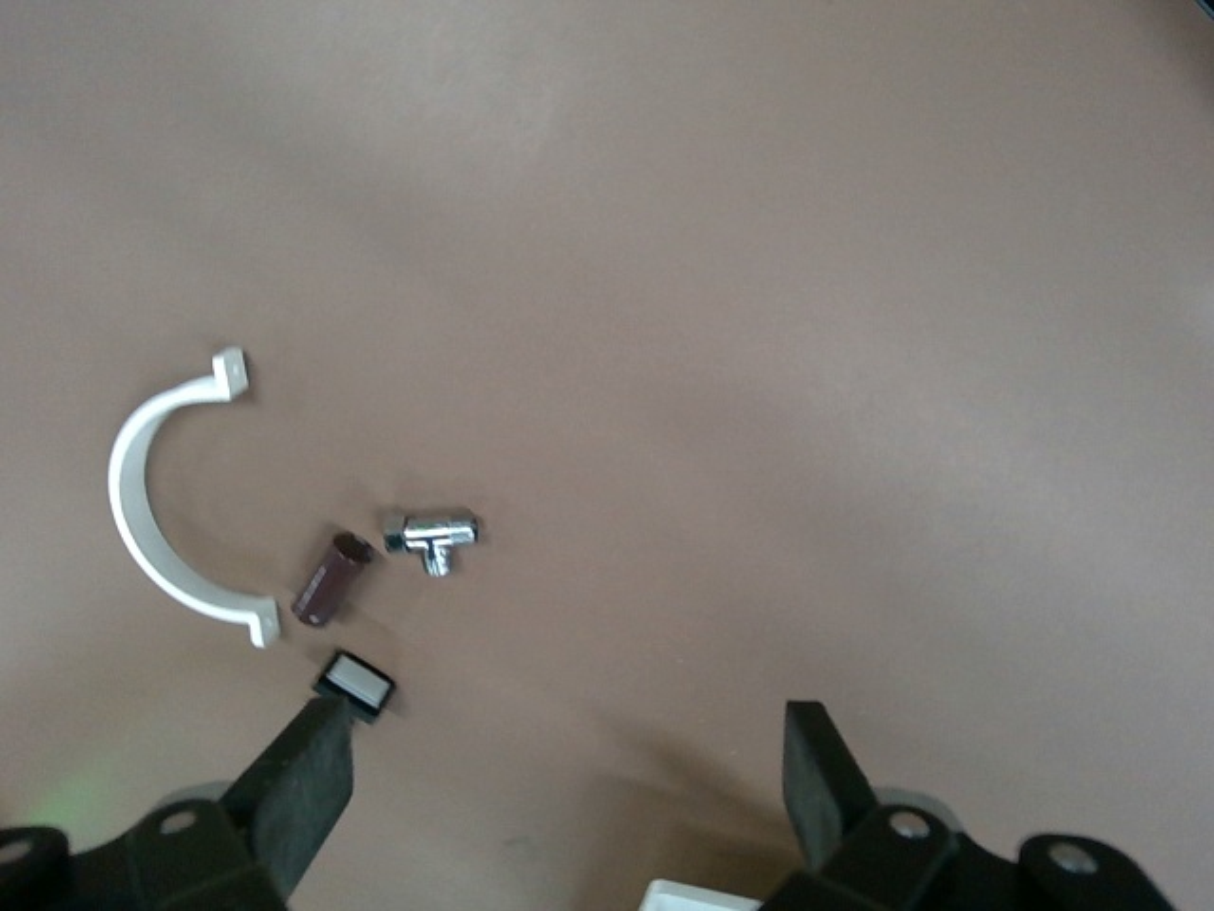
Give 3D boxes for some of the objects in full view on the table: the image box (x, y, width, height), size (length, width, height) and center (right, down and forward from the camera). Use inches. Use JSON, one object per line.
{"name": "dark brown cylinder", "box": [292, 531, 82, 95], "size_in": [2.5, 1.1, 1.0], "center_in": [-7.2, 3.2, 19.4]}
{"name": "white plastic object", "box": [108, 347, 171, 300], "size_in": [7.8, 3.8, 0.8], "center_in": [-10.7, 1.1, 19.0]}

